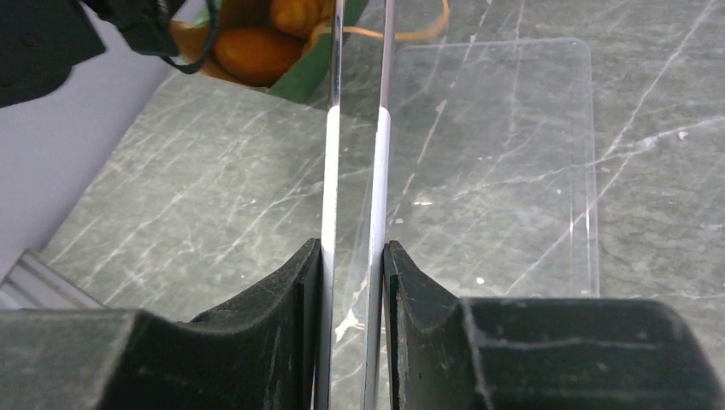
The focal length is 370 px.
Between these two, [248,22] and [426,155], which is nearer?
[248,22]

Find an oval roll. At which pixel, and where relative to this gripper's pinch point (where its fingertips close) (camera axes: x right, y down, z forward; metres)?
(256,53), offset (-0.109, -0.172, 0.229)

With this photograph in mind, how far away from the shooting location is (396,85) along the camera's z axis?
1.703 ft

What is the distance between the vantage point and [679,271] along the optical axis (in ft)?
1.135

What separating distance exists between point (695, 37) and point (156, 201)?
739 mm

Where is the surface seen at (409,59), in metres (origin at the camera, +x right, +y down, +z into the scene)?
(0.058, -0.207, 0.531)

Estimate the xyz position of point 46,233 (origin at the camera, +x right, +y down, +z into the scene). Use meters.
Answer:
(-0.526, 0.050, 0.598)

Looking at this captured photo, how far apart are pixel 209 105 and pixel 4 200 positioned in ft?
1.051

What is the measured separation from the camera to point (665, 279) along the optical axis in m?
0.346

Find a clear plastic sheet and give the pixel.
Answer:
(512,171)

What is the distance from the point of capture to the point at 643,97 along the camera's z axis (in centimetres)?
41.9

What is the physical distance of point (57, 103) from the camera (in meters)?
0.553

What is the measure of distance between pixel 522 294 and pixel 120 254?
0.541 m

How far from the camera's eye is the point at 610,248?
369 mm

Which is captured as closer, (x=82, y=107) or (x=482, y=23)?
(x=482, y=23)

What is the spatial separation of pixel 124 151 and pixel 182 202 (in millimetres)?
181

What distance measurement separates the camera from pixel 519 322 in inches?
1.30

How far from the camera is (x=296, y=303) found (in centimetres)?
9.2

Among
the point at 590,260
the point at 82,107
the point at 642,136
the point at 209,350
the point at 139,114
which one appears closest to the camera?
the point at 209,350
